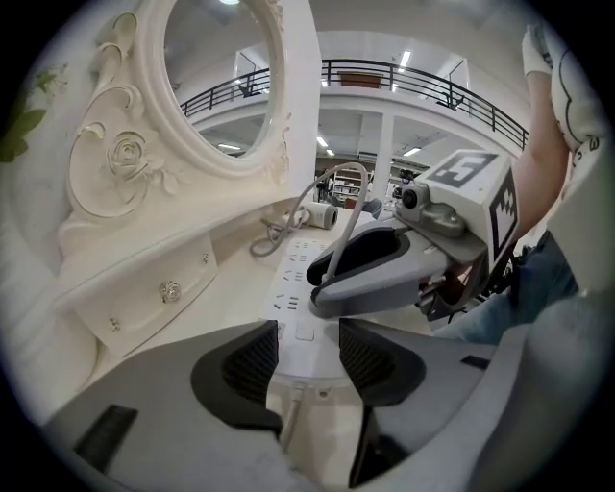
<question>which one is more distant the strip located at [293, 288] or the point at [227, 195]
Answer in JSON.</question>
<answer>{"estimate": "point at [227, 195]"}</answer>
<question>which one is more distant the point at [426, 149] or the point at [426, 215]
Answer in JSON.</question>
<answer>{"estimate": "point at [426, 149]"}</answer>
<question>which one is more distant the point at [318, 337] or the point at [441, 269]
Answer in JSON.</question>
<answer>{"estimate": "point at [318, 337]"}</answer>
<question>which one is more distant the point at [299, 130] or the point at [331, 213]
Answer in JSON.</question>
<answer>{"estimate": "point at [299, 130]"}</answer>
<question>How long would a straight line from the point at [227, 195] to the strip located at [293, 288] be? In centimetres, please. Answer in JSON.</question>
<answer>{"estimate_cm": 29.3}</answer>
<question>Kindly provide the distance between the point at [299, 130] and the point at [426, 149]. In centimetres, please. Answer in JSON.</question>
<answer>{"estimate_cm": 556.7}</answer>
